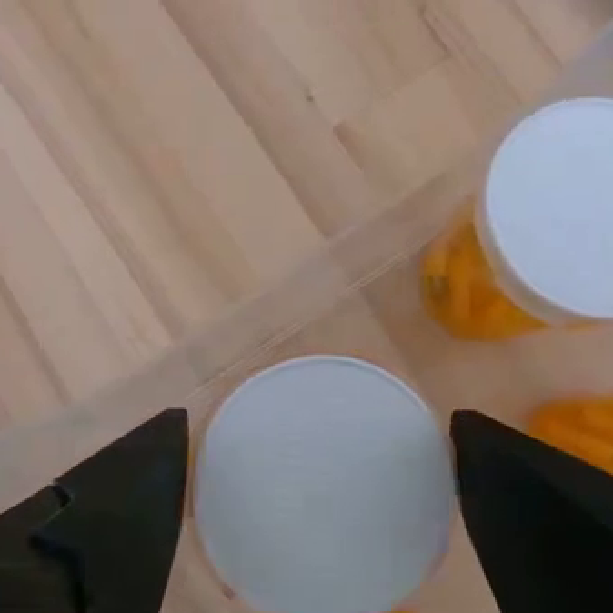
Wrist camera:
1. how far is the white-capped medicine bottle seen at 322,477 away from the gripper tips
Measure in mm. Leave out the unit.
9
